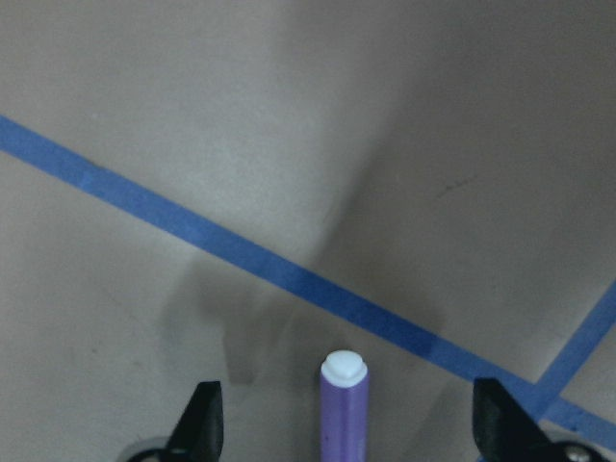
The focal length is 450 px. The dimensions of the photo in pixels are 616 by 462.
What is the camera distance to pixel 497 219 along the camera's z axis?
0.466 feet

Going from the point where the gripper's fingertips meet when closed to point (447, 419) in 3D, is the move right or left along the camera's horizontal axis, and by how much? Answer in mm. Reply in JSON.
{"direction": "right", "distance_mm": 37}

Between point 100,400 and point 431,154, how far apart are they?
0.470 feet

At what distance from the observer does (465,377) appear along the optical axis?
15.8 cm

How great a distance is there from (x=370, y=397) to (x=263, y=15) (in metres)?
0.13

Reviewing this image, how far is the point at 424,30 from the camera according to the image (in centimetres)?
12.7

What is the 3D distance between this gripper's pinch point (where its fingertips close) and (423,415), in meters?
0.03

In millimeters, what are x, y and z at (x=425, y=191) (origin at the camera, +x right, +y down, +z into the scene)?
(36, -13, 140)

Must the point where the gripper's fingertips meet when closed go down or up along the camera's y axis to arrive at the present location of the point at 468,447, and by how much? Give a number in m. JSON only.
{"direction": "down", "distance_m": 0.023}

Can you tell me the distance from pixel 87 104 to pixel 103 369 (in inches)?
3.55

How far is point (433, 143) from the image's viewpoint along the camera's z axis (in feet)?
0.44

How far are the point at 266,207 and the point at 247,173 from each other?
1.2 centimetres

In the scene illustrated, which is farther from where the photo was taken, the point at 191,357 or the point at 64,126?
the point at 191,357

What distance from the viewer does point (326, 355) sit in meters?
0.16

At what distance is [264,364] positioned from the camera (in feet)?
0.51

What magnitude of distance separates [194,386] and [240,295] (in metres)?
0.04

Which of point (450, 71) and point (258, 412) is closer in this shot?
point (450, 71)

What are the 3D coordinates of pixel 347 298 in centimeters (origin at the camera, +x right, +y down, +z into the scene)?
(1.3, 2.2, 15.0)

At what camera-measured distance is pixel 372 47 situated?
12.8cm

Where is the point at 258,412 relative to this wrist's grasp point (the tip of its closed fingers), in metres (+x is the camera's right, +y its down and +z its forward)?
(-0.031, 0.008, 0.002)

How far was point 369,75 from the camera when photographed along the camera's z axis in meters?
0.13

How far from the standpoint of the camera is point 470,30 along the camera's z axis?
127 mm

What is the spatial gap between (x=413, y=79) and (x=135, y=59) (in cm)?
8.1

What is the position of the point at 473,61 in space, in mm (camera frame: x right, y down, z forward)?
(47, -50, 129)
